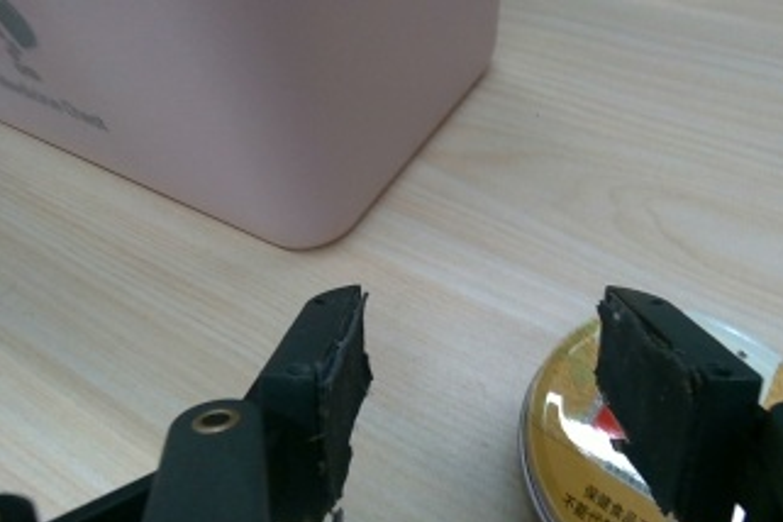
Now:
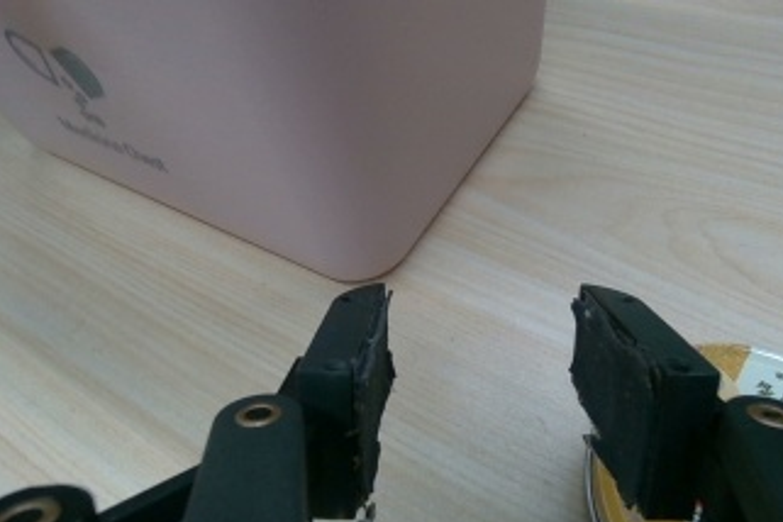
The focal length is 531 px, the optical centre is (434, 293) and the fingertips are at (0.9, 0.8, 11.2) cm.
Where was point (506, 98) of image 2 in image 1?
[460, 80]
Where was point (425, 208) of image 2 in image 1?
[374, 177]
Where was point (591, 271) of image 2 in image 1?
[538, 244]
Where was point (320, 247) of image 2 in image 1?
[267, 216]
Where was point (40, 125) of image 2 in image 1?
out of view
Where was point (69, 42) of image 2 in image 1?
out of view
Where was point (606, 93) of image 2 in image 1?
[560, 77]
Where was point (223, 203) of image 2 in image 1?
[165, 165]
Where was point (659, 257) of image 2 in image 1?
[604, 231]
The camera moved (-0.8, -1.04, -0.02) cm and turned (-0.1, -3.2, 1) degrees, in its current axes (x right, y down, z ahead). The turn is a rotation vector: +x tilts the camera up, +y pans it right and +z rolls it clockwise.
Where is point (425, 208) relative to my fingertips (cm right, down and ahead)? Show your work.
Match in image 1: (374, 177)
Lens distortion: small
Corrected for the turn = (374, 177) rotated by (0.1, 3.2, -1) degrees = (402, 177)
Disparity in y = 177 - 208 = -31 px
Pixels from centre = 177 - 293 = -116 px
Depth = (focal length * move down - pixels from centre * move ahead) / disparity = (531 * (-1.04) - (-116) * (-0.02)) / (-31) = (-552.24 - 2.32) / (-31) = -554.56 / (-31) = 17.9 cm
Right of the camera = (x - centre x) * depth / focal length = (425 - 434) * 17.9 / 531 = -0.3 cm
Down from the camera = (y - centre y) * depth / focal length = (208 - 293) * 17.9 / 531 = -2.9 cm
From the fingertips = (right, down, depth) - fingertips = (-0.3, -2.9, 17.9) - (0.9, 0.8, 11.2) = (-1.2, -3.7, 6.7) cm
Would closing now pinch that exact spot? no
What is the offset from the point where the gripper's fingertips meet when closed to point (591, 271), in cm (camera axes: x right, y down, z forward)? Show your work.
Match in image 1: (538, 244)
Lens distortion: small
Corrected for the turn = (538, 244) rotated by (0.1, 3.2, -1) degrees = (568, 240)
Disparity in y = 240 - 271 = -31 px
Pixels from centre = 240 - 293 = -53 px
Depth = (focal length * move down - pixels from centre * move ahead) / disparity = (531 * (-1.04) - (-53) * (-0.02)) / (-31) = (-552.24 - 1.06) / (-31) = -553.3 / (-31) = 17.8 cm
Right of the camera = (x - centre x) * depth / focal length = (591 - 434) * 17.8 / 531 = 5.3 cm
Down from the camera = (y - centre y) * depth / focal length = (271 - 293) * 17.8 / 531 = -0.7 cm
From the fingertips = (right, down, depth) - fingertips = (5.3, -0.7, 17.8) - (0.9, 0.8, 11.2) = (4.4, -1.5, 6.6) cm
Would closing now pinch that exact spot? no
